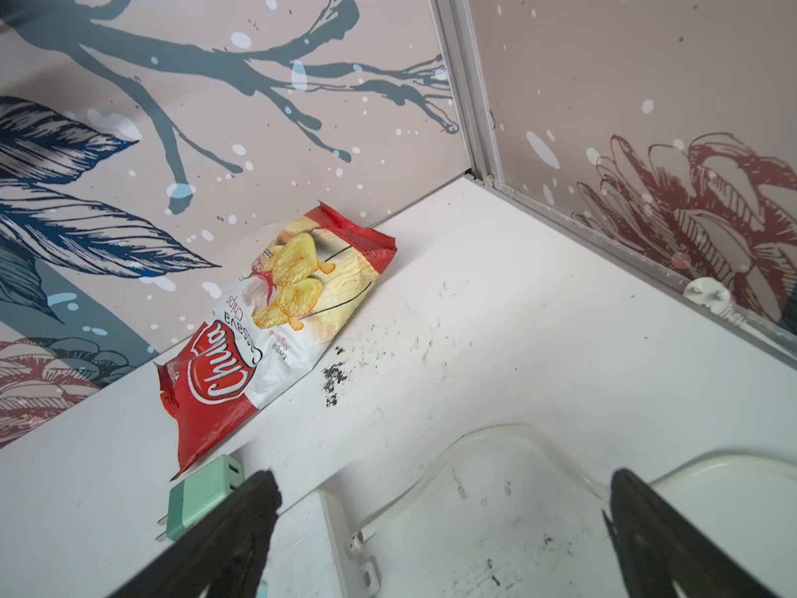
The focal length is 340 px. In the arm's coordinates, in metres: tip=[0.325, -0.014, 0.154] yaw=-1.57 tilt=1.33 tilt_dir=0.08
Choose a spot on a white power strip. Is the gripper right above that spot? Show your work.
White power strip: pixel (310, 567)
Going straight down, the gripper lands at: (523, 588)
Error right in the picture ≈ -0.117 m
Error up in the picture ≈ 0.011 m
Picture right, in the arm's axes = (cos(yaw), sin(yaw)) = (cos(-1.57), sin(-1.57)) = (0.001, -1.000)
Picture up, in the arm's axes = (-sin(yaw), cos(yaw)) = (1.000, 0.001)
Move = error right * picture right + error up * picture up = -0.117 * (0.001, -1.000) + 0.011 * (1.000, 0.001) = (0.011, 0.117) m
Goal = tip + move = (0.325, -0.014) + (0.011, 0.117) = (0.336, 0.103) m
Length of the move = sqrt(0.011^2 + 0.117^2) = 0.118 m
Lined up (within 0.02 m)? 0.118 >= 0.02, so no
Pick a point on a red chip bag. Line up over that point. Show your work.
Red chip bag: pixel (276, 320)
Going straight down, the gripper lands at: (523, 588)
Error right in the picture ≈ -0.202 m
Error up in the picture ≈ 0.202 m
Picture right, in the arm's axes = (cos(yaw), sin(yaw)) = (cos(-1.57), sin(-1.57)) = (0.001, -1.000)
Picture up, in the arm's axes = (-sin(yaw), cos(yaw)) = (1.000, 0.001)
Move = error right * picture right + error up * picture up = -0.202 * (0.001, -1.000) + 0.202 * (1.000, 0.001) = (0.202, 0.202) m
Goal = tip + move = (0.325, -0.014) + (0.202, 0.202) = (0.527, 0.188) m
Length of the move = sqrt(0.202^2 + 0.202^2) = 0.286 m
Lined up already (within 0.02 m)? 0.286 >= 0.02, so no
